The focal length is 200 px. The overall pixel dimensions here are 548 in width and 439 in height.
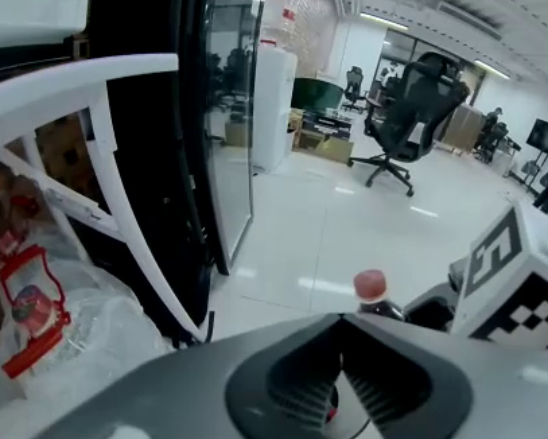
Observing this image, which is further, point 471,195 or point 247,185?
point 471,195

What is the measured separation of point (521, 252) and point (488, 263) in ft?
0.10

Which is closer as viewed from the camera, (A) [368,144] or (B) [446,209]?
(B) [446,209]

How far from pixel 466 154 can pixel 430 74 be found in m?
3.70

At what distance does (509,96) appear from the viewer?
211.2 centimetres

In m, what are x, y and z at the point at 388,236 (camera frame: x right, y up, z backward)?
(0.663, -0.104, -1.056)

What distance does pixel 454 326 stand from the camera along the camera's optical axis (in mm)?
76

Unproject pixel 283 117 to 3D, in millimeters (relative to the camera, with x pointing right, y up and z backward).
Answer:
(40, 712, -1353)

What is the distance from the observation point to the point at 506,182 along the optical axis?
2321 millimetres

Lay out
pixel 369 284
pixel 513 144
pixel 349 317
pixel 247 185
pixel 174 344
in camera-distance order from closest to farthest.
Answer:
pixel 349 317
pixel 369 284
pixel 174 344
pixel 247 185
pixel 513 144

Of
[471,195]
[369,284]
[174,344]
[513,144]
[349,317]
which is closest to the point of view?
[349,317]

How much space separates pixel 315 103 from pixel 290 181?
1446 millimetres

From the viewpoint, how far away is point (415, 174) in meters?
1.83

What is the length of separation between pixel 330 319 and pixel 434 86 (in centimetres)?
145.6

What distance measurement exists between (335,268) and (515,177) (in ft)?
17.63

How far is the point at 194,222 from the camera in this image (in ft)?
2.14

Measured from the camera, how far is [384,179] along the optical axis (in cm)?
163.0

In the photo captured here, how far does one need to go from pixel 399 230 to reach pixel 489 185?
2.79 metres

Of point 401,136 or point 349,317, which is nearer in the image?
point 349,317

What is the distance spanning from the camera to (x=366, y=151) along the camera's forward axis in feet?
7.05

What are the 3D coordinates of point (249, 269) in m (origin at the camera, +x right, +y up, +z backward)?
(-0.106, -0.212, -0.870)

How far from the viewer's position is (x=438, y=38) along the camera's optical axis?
8.797ft

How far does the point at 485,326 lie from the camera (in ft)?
0.19
